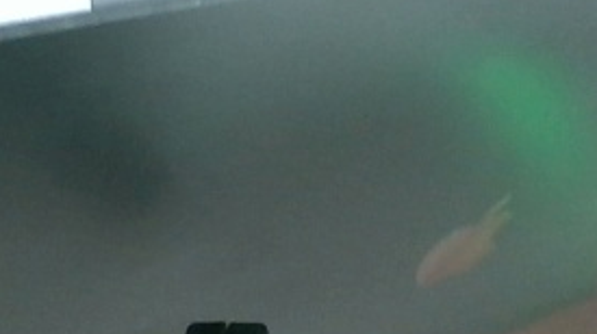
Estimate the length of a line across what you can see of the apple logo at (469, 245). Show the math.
Real size: about 3.7 cm
Opposite edges: (417, 281), (509, 219)
Size in pixels = sqrt((509 - 417)^2 + (281 - 219)^2) = 111 px
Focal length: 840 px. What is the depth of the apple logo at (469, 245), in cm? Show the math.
Depth = focal length * real size / size in pixels = 840 * 3.7 / 111 = 28.0 cm
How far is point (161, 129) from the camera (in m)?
0.156
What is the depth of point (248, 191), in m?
0.184
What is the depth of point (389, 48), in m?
0.177
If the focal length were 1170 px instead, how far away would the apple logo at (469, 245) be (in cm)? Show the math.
Depth = focal length * real size / size in pixels = 1170 * 3.7 / 111 = 39.0 cm
